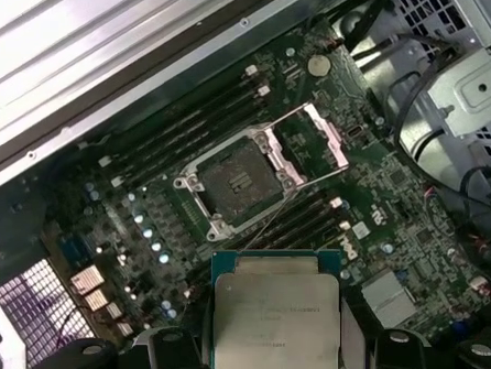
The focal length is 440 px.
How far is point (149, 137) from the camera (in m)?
0.39
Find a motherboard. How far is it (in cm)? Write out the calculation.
Pixel: (270, 159)
Edge pixels: (100, 326), (400, 162)
Apparent span = sqrt((400 - 100)^2 + (326 - 162)^2) = 342 px
Actual span ≈ 29.8 cm
Depth = focal length * actual span / apparent span = 440 * 29.8 / 342 = 38.3 cm
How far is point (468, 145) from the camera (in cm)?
40.9
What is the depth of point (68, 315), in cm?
33.9
